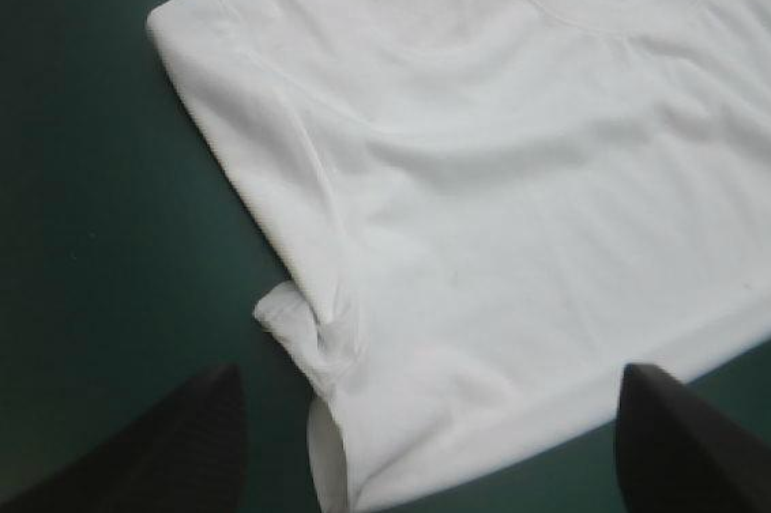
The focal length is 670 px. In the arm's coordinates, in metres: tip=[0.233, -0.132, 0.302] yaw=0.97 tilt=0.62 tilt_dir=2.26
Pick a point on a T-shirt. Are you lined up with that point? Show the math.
T-shirt: at (531, 166)
Where the gripper would land if it went straight down: (353, 403)
Error right in the picture ~ 0.104 m
Error up in the picture ~ 0.128 m
Picture right, in the arm's axes = (cos(yaw), sin(yaw)) = (cos(0.97), sin(0.97)) = (0.565, 0.825)
Picture up, in the arm's axes = (-sin(yaw), cos(yaw)) = (-0.825, 0.565)
Move = error right * picture right + error up * picture up = 0.104 * (0.565, 0.825) + 0.128 * (-0.825, 0.565) = (-0.047, 0.158) m
Goal = tip + move = (0.233, -0.132) + (-0.047, 0.158) = (0.186, 0.026) m
Distance to move = sqrt((-0.047)**2 + 0.158**2) = 0.165 m
Lined up (within 0.02 m)? 0.165 >= 0.02, so no
